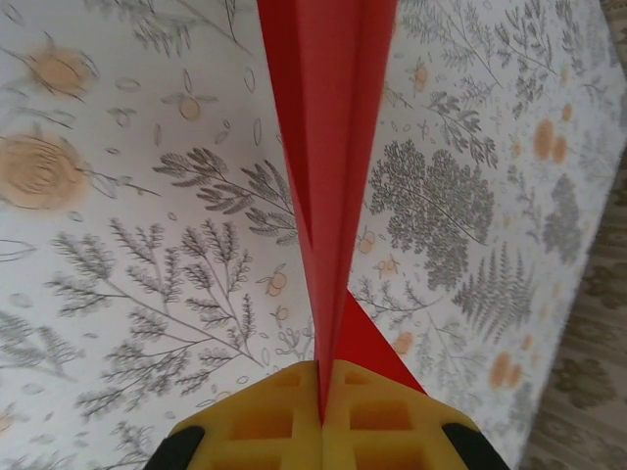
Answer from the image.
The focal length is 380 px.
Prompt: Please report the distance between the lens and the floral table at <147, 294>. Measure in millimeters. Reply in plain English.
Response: In camera coordinates, the floral table at <147, 294> has a depth of 172 mm.

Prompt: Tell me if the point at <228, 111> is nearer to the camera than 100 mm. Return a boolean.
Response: False

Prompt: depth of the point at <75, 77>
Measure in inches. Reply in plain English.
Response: The depth of the point at <75, 77> is 6 in.

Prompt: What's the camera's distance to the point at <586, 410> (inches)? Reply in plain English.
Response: The estimated depth of the point at <586, 410> from the camera is 19 in.

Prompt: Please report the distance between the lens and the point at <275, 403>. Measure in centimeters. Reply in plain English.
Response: In this image, the depth of the point at <275, 403> is roughly 7 cm.

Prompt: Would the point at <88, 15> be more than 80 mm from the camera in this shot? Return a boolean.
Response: True

